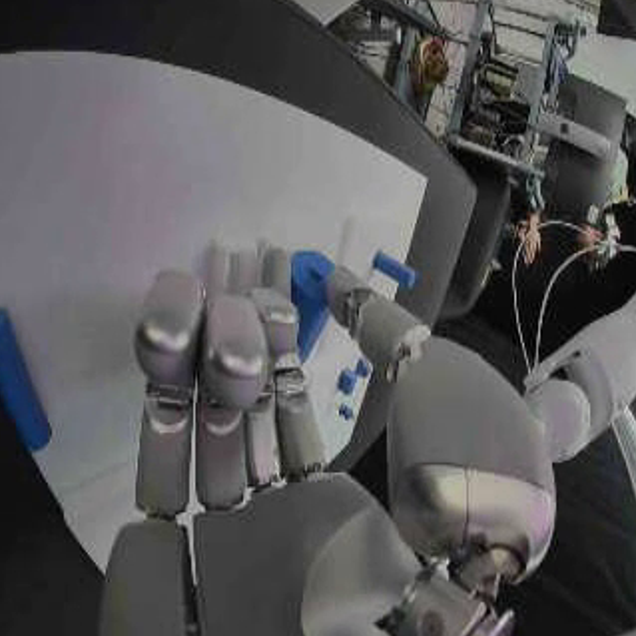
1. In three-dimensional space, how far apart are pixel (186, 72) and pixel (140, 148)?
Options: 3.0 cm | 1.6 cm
3.0 cm
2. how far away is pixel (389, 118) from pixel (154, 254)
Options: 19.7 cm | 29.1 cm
19.7 cm
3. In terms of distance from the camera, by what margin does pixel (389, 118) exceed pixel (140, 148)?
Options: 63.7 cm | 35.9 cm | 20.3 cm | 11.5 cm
11.5 cm
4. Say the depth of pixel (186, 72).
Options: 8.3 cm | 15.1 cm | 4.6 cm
8.3 cm
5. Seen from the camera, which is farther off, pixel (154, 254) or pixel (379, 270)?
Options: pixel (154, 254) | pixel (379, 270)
pixel (379, 270)
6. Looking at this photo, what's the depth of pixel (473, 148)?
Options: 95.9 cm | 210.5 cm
95.9 cm
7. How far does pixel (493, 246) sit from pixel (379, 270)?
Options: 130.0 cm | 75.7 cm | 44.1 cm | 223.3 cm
130.0 cm
